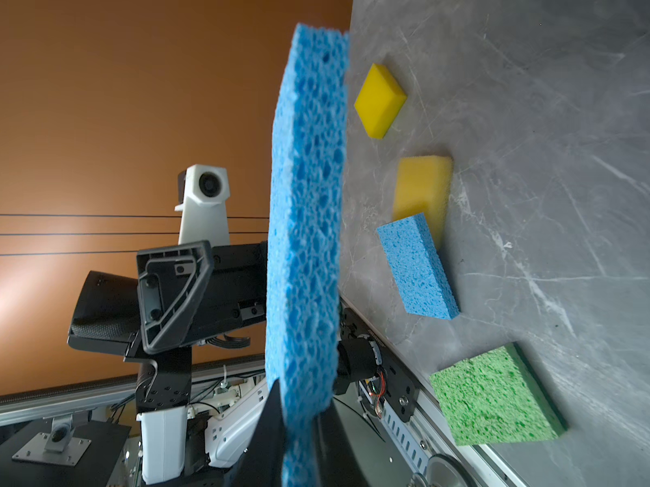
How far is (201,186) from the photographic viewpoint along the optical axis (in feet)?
0.769

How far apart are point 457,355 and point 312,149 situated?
1.171ft

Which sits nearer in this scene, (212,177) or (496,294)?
(212,177)

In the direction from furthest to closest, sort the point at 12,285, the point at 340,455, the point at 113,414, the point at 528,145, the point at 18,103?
the point at 113,414 > the point at 12,285 > the point at 18,103 > the point at 528,145 > the point at 340,455

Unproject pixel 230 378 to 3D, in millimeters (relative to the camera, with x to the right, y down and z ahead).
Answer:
(-258, 339, 720)

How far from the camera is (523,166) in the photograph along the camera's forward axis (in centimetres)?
27.8

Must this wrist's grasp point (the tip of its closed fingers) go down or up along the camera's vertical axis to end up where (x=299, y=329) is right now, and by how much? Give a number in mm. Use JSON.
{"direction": "up", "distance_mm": 28}

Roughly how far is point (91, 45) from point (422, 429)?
2.546 ft

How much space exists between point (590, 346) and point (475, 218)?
13.9cm

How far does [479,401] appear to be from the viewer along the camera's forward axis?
305 mm

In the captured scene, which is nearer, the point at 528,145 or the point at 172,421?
the point at 528,145

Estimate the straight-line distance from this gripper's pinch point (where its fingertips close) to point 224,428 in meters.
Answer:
0.417

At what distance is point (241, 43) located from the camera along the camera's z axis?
52.0cm

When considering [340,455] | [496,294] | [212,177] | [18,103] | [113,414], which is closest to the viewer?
[340,455]

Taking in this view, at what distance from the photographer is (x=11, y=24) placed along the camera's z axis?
14.73 inches

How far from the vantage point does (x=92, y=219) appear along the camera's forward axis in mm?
501

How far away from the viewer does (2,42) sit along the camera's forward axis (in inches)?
14.78

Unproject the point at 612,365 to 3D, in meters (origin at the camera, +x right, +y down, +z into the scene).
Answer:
(0.214, 0.086, 0.231)

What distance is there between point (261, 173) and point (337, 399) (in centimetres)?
49.7

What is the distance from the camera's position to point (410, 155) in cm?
40.8

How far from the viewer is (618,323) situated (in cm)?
22.7

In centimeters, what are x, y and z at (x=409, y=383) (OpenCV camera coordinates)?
(11.8, 18.7, 41.0)

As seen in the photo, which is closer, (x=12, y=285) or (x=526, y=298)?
(x=526, y=298)

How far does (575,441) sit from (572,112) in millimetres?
255

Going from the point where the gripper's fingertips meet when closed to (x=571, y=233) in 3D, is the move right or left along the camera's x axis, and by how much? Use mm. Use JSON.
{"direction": "right", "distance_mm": 214}

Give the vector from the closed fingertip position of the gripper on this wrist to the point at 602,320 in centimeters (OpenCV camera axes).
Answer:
(22.2, 0.7, 14.0)

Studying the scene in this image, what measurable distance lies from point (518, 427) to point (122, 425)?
2.934ft
